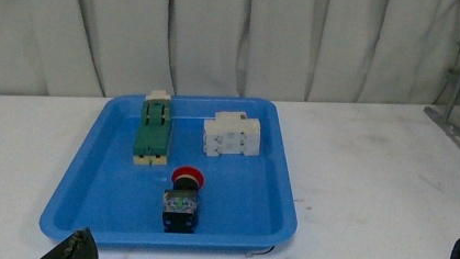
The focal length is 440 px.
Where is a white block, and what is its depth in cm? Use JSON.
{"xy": [233, 136], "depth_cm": 60.4}
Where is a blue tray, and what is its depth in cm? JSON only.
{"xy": [104, 202], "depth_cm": 52.5}
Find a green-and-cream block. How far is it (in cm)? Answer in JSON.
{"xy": [154, 130], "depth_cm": 62.3}
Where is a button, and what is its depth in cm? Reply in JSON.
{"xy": [184, 198], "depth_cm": 48.4}
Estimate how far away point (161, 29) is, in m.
0.677
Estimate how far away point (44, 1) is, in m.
0.650
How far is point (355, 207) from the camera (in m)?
0.526
